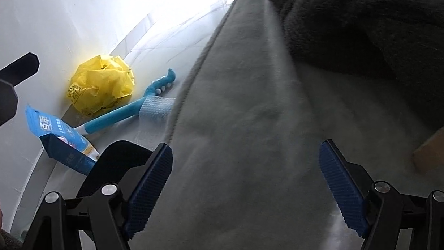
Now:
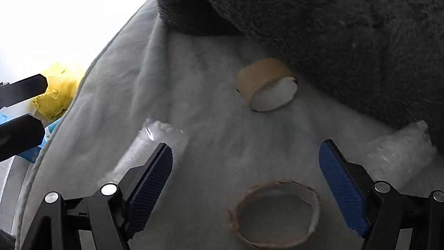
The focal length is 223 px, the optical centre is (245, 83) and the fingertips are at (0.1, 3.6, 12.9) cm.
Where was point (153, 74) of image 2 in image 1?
[308, 125]
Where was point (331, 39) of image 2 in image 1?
out of view
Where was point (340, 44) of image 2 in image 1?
out of view
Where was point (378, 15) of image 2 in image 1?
out of view
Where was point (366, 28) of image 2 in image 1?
out of view
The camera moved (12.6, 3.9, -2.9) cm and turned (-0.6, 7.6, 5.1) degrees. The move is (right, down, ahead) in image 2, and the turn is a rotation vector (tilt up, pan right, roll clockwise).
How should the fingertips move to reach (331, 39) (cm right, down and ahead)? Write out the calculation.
In image 1: out of view, so can't triangulate
Estimated depth ≈ 16.6 cm
Right of the camera ≈ 6.8 cm
Down from the camera ≈ -3.5 cm
Offset = (right, down, depth) − fingertips = (6.8, -3.5, 16.6) − (0.1, 3.6, 12.9) = (6.7, -7.1, 3.7) cm
Would closing now pinch that exact spot? no
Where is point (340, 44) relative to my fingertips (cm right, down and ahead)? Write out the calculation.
In image 1: out of view, so can't triangulate
Estimated depth ≈ 16.3 cm
Right of the camera ≈ 7.5 cm
Down from the camera ≈ -3.1 cm
Offset = (right, down, depth) − fingertips = (7.5, -3.1, 16.3) − (0.1, 3.6, 12.9) = (7.4, -6.7, 3.4) cm
Would closing now pinch that exact spot? no
